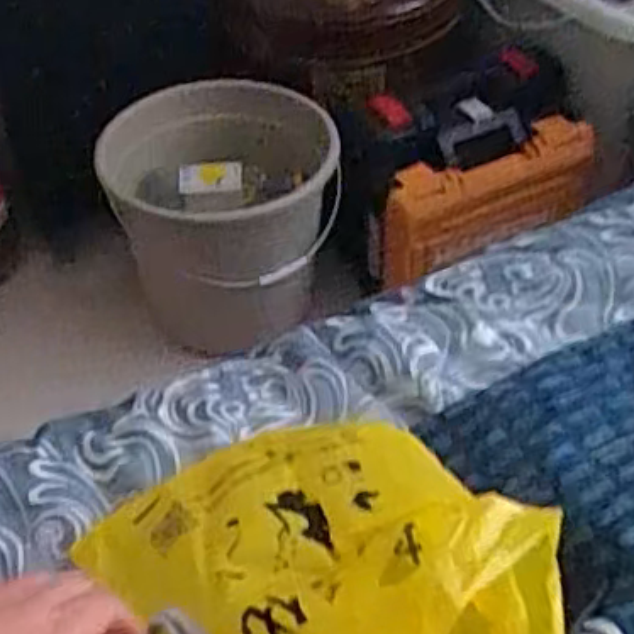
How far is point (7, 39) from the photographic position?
156.3cm

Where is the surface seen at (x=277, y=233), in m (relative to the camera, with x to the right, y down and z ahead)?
(-0.061, -0.126, 1.465)

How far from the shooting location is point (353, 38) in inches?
62.77

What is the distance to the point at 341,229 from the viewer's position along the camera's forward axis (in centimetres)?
164.8

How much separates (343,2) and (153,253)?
1.731 ft

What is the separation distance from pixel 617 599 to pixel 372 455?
0.175m

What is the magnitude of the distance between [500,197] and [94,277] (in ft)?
2.348

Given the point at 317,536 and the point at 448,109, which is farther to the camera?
the point at 448,109

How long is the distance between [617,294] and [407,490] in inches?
14.79

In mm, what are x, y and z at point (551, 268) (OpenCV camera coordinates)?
(213, -45, 914)

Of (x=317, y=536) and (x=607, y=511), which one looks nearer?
(x=317, y=536)

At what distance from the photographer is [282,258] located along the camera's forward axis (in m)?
1.505

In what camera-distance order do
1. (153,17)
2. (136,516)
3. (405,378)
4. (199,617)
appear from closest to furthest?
1. (199,617)
2. (136,516)
3. (405,378)
4. (153,17)

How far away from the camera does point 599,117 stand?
1.622 meters

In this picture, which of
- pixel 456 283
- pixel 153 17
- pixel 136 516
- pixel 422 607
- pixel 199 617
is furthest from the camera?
pixel 153 17

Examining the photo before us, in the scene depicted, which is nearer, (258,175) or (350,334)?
(350,334)

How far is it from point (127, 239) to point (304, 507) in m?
1.137

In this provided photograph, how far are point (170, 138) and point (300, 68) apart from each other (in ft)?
0.822

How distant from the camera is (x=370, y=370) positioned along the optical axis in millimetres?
810

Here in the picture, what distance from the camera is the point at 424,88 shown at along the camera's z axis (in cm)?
161.2

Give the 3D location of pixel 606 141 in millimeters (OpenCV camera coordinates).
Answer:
(464, -285, 1613)

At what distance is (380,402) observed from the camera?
2.570ft

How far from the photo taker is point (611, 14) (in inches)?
62.82
